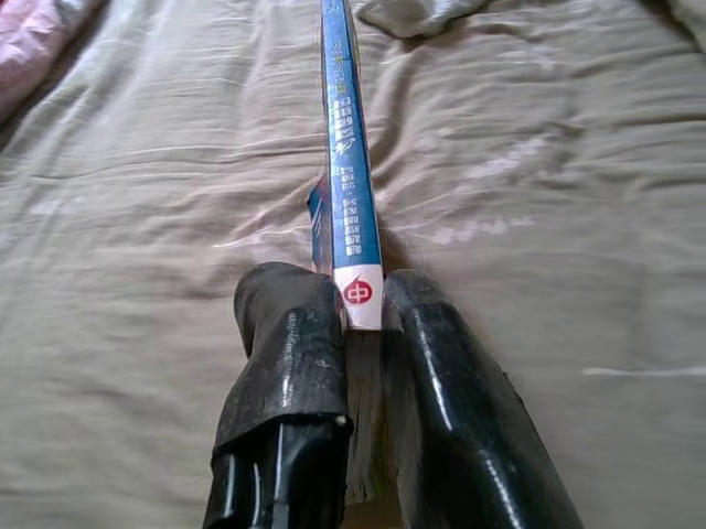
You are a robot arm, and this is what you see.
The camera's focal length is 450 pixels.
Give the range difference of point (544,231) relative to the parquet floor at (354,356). Not in view.
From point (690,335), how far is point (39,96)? 61.3 centimetres.
